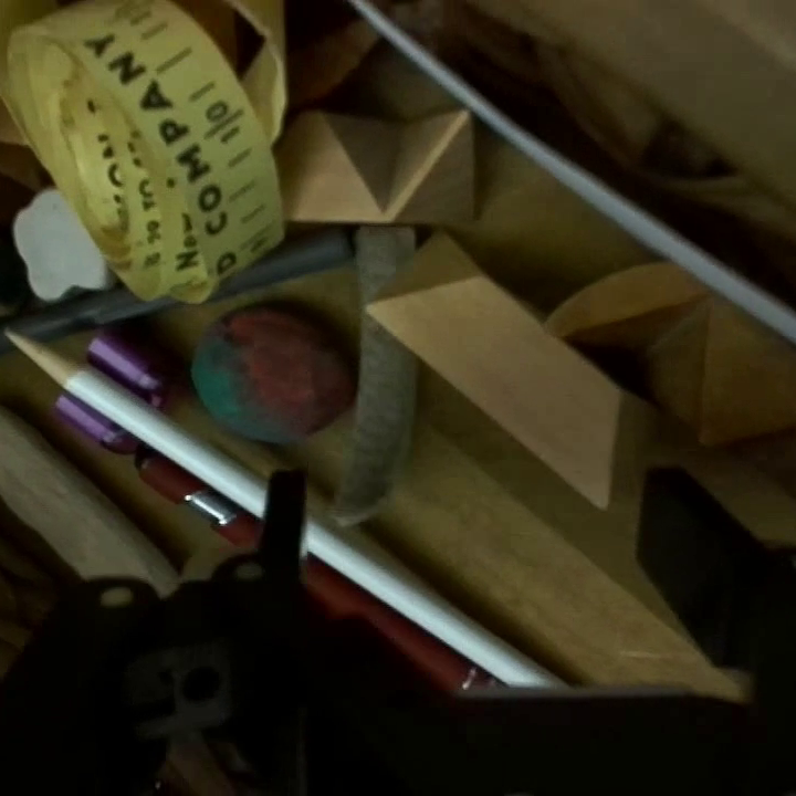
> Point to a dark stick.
x=303, y=257
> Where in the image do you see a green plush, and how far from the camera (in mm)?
I can't see the green plush here.
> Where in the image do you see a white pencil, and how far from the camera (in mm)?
x=437, y=603, 189 mm
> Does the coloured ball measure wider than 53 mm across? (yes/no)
no
